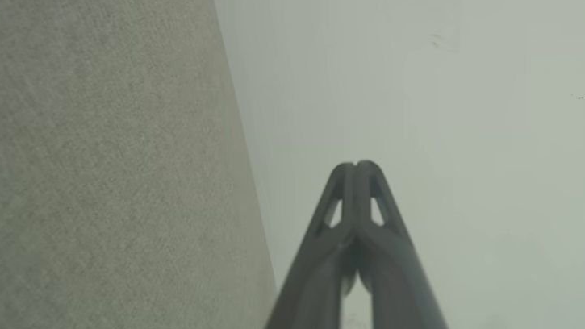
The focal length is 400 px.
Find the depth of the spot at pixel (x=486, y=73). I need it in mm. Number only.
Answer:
553
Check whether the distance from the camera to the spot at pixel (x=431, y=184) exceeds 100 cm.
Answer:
No
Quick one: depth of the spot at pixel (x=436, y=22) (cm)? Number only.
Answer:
52
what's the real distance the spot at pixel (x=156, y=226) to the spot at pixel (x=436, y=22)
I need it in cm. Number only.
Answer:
45
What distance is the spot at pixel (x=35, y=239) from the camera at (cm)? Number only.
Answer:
18
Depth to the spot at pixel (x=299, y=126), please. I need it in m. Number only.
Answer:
0.66
